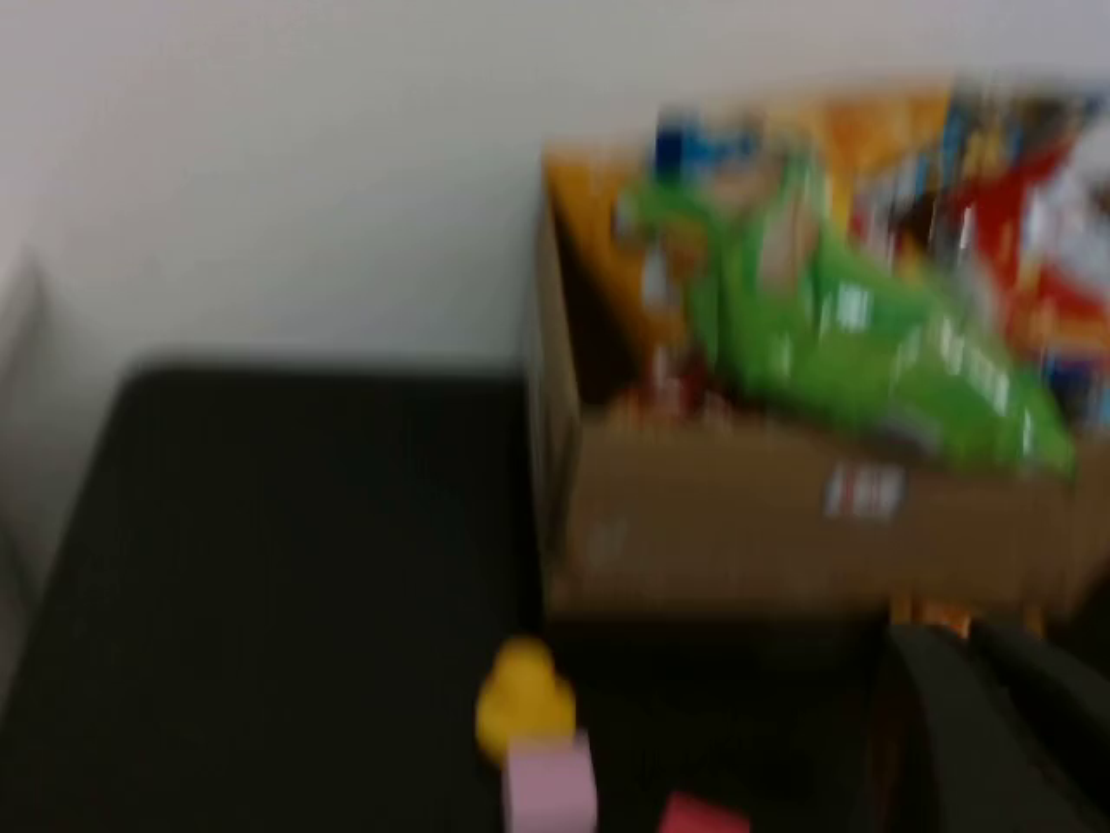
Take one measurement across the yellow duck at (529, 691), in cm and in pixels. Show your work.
True size ~ 4.3 cm
Edges: (475, 713), (561, 679)
Size in the image = sqrt((561 - 475)**2 + (713 - 679)**2) = 92 px
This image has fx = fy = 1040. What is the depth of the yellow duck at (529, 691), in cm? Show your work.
Depth = focal length * true size / size in the image = 1040 * 4.3 / 92 = 48.6 cm
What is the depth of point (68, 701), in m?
0.488
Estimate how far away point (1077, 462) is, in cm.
50.7
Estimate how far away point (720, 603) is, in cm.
55.6
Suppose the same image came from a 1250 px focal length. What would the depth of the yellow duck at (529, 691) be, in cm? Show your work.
Depth = focal length * true size / size in the image = 1250 * 4.3 / 92 = 58.4 cm
